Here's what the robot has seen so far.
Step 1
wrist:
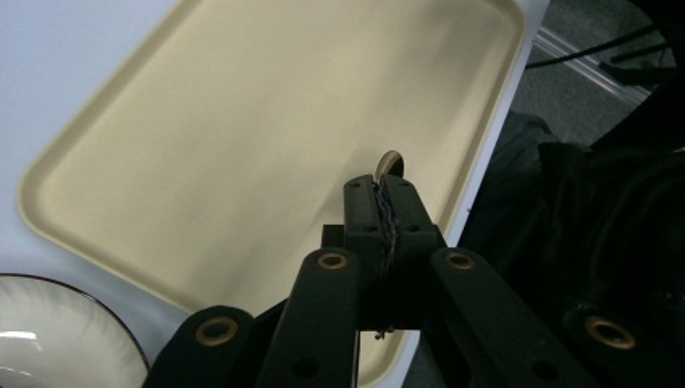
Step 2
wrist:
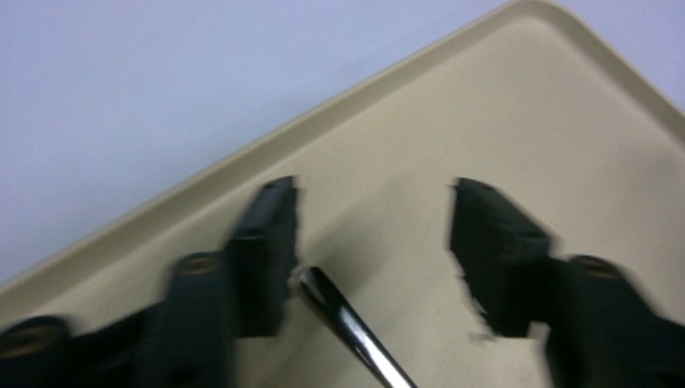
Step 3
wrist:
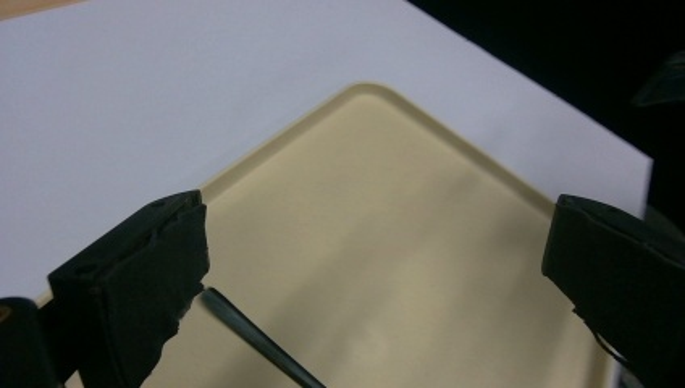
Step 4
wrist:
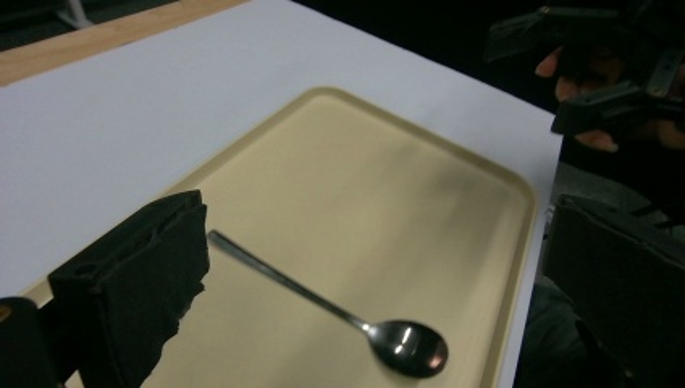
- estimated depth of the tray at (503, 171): 361 millimeters
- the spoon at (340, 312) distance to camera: 240 millimeters
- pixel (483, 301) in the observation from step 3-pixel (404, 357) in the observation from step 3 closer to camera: pixel (404, 357) in the observation from step 3
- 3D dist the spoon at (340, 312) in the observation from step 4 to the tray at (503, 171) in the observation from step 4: 232 millimeters
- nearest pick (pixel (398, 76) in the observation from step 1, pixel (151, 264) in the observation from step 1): pixel (151, 264) in the observation from step 1
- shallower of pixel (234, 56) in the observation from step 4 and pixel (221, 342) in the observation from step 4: pixel (221, 342) in the observation from step 4
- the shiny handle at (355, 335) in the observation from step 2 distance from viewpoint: 124 millimeters
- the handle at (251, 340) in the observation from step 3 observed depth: 186 millimeters
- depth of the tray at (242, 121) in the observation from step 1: 267 millimeters
